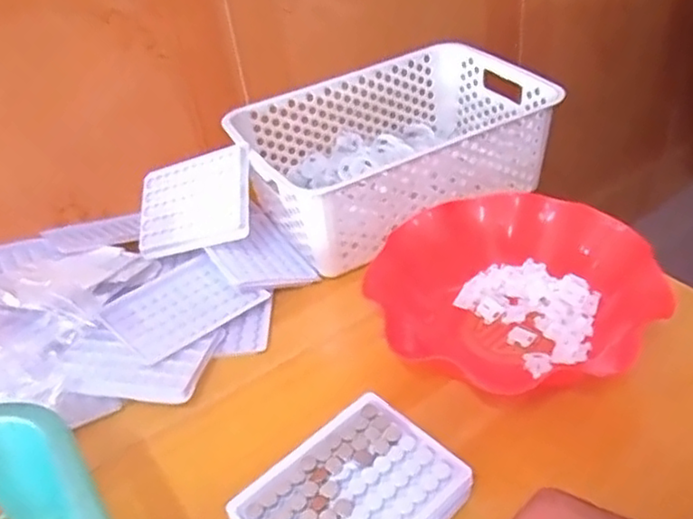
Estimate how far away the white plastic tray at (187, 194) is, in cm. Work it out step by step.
Endpoints: (244, 144), (144, 258)
Actual size ≈ 14.7 cm
Apparent size = sqrt((244 - 144)^2 + (258 - 144)^2) = 152 px
Focal length ≈ 680 px
Distance = focal length * actual size / apparent size = 680 * 14.7 / 152 = 65.8 cm
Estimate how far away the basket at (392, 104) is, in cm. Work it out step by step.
Endpoints: (267, 214), (559, 85)
Actual size ≈ 33.9 cm
Apparent size = sqrt((559 - 267)^2 + (214 - 85)^2) = 319 px
Distance = focal length * actual size / apparent size = 680 * 33.9 / 319 = 72.3 cm
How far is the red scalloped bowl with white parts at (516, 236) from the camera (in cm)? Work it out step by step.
Endpoints: (385, 333), (665, 275)
Actual size ≈ 24.5 cm
Apparent size = sqrt((665 - 385)^2 + (333 - 275)^2) = 286 px
Distance = focal length * actual size / apparent size = 680 * 24.5 / 286 = 58.3 cm
